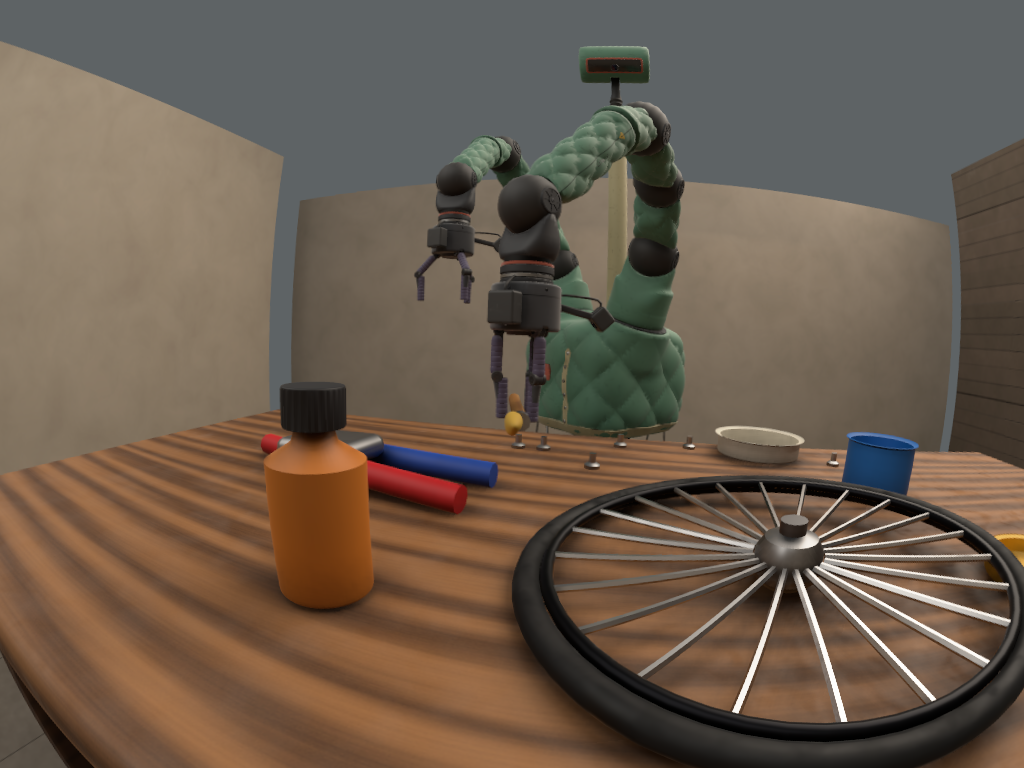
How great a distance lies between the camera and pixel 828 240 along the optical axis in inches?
95.04

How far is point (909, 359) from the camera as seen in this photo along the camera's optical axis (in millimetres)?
2339

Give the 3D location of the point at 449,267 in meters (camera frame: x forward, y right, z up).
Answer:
(2.987, -0.416, 0.776)

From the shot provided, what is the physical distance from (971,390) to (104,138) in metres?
4.806

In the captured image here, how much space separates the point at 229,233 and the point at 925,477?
320.1 cm

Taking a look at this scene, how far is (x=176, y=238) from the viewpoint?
196.1cm

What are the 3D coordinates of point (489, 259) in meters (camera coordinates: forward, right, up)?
(2.923, -0.146, 0.810)

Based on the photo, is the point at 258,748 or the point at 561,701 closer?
the point at 258,748

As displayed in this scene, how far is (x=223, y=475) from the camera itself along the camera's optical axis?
480mm

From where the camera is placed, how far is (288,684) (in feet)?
0.593

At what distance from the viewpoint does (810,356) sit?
2.523 metres

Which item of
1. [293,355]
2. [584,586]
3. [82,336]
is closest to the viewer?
[584,586]

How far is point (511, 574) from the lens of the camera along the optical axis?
32.4 centimetres

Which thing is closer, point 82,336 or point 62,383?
point 62,383

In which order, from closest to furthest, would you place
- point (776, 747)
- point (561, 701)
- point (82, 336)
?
1. point (776, 747)
2. point (561, 701)
3. point (82, 336)

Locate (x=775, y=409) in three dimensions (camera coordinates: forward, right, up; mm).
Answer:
(2608, 1679, -162)

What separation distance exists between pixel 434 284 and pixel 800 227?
247.1 centimetres

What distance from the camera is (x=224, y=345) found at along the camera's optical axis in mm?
2437

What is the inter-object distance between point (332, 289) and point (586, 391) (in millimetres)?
2738

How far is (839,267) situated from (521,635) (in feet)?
10.407

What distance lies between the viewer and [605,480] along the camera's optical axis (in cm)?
56.3

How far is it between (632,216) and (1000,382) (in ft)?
8.120

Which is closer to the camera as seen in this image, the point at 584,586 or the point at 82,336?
the point at 584,586
